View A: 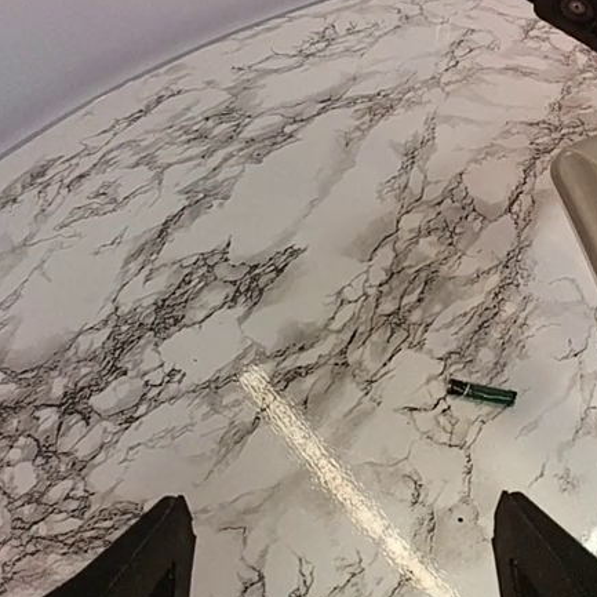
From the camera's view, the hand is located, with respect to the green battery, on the left.
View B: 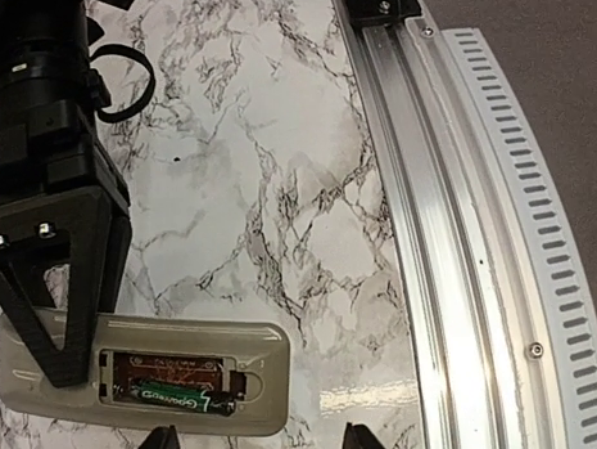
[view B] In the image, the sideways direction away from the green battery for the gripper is right.
